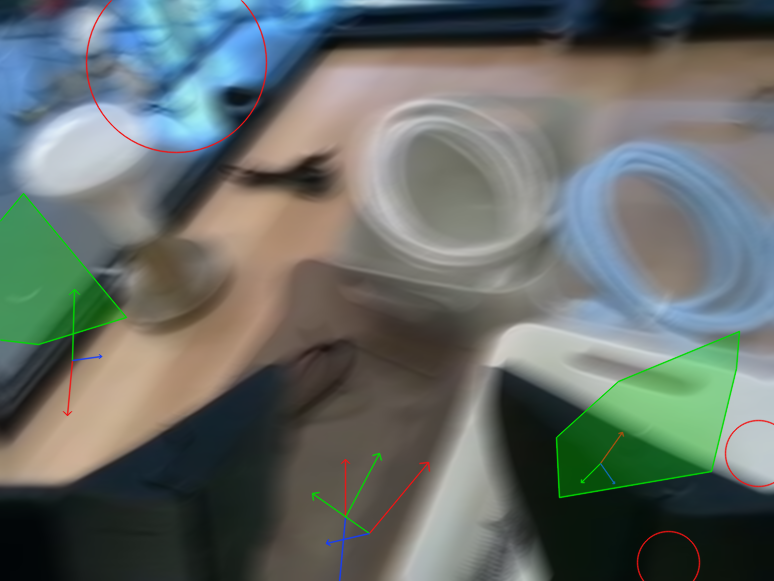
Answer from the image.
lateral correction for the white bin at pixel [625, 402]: right
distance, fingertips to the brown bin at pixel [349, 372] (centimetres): 28
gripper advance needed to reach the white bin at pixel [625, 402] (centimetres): 15
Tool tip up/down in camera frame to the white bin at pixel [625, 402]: down
